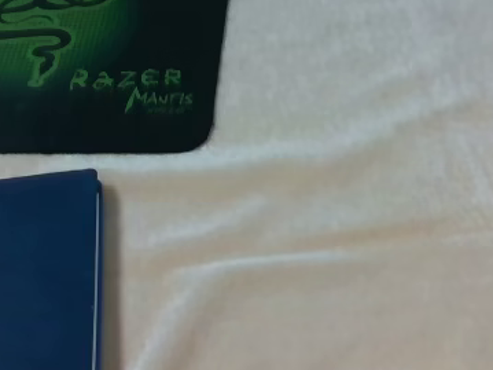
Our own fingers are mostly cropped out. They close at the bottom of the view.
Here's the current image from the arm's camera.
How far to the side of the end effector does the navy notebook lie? Left: 12.2cm.
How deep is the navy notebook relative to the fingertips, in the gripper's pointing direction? 27.9cm.
